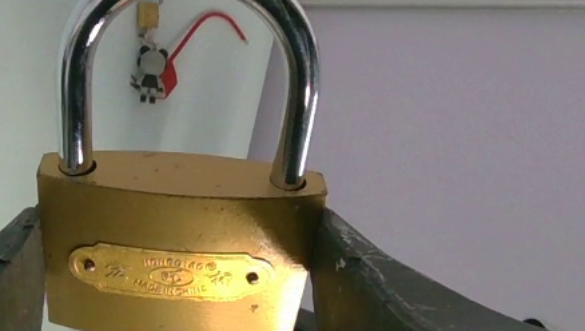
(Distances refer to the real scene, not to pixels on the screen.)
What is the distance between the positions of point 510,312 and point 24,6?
70.4 cm

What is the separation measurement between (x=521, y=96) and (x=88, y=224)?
85.9 centimetres

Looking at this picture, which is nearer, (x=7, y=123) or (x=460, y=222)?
(x=7, y=123)

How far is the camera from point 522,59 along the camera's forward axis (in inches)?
35.72

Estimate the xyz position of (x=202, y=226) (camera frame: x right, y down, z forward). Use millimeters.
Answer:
(-21, 14, 128)

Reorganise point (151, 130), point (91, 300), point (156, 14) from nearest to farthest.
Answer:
1. point (91, 300)
2. point (156, 14)
3. point (151, 130)

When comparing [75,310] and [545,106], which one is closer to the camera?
[75,310]

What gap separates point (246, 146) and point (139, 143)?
0.304 meters

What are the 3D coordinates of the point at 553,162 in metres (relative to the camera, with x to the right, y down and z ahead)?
(0.351, -0.005, 0.857)

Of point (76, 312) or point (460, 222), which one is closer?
point (76, 312)

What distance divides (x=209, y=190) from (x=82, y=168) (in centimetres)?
2.9

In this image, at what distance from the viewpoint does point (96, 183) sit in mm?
123

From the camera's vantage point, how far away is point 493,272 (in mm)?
831

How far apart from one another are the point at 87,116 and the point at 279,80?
86.8 centimetres

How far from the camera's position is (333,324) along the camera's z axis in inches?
4.85

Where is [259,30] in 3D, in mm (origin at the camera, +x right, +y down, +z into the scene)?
(-54, -209, 885)

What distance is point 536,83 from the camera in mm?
893

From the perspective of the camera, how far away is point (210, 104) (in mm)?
754

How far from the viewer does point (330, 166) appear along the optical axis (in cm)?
92.8

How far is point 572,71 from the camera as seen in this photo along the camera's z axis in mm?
887

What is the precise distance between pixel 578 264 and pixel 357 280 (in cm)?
79.6

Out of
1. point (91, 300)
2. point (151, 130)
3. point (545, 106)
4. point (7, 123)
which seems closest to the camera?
point (91, 300)

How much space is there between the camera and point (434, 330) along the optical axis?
78 millimetres
